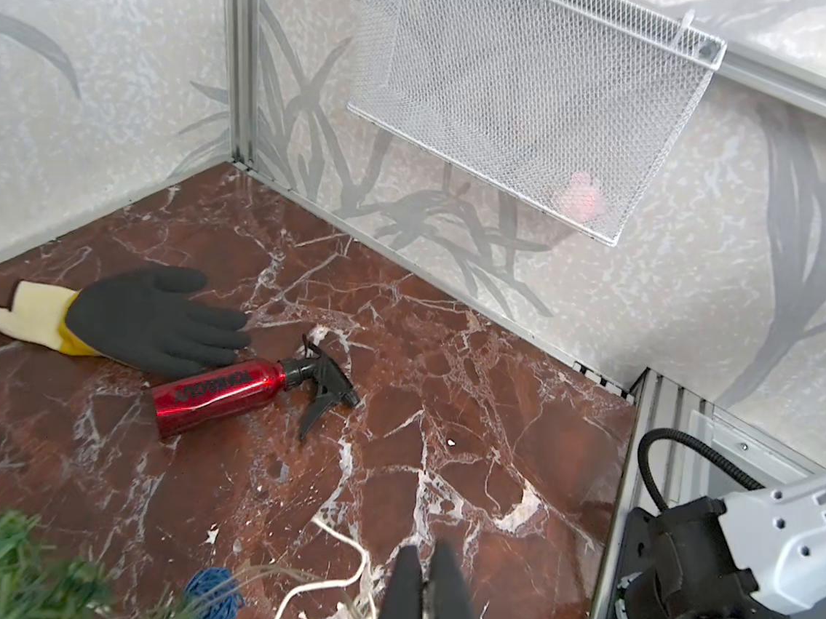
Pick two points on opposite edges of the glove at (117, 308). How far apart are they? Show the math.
Physical size ≈ 24.5 cm
Endpoints: (18, 284), (249, 340)
Apparent size = √((249 - 18)² + (340 - 284)²) = 238 px
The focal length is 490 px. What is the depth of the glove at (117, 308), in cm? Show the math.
Distance = focal length · physical size / apparent size = 490 · 24.5 / 238 = 50.4 cm
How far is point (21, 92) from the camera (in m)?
0.537
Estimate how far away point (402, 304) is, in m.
0.665
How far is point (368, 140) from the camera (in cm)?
73.8
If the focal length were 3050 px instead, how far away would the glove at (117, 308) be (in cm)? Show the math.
Distance = focal length · physical size / apparent size = 3050 · 24.5 / 238 = 314.0 cm
